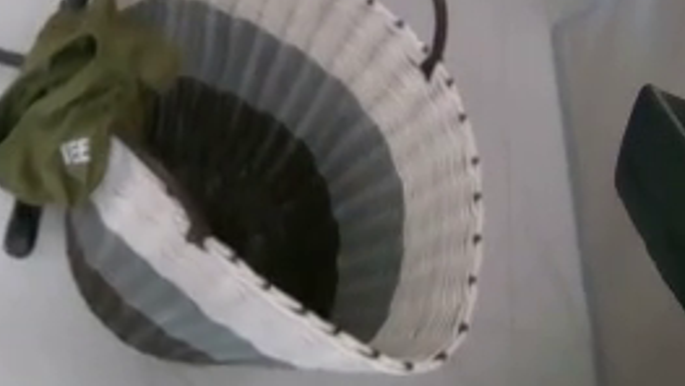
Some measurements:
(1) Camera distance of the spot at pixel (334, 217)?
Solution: 108.9cm
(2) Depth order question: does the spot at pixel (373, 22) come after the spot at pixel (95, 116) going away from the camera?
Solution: yes
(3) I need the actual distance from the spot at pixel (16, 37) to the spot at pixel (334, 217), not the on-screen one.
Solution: 53.3cm
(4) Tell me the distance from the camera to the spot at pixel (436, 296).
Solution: 85.3cm
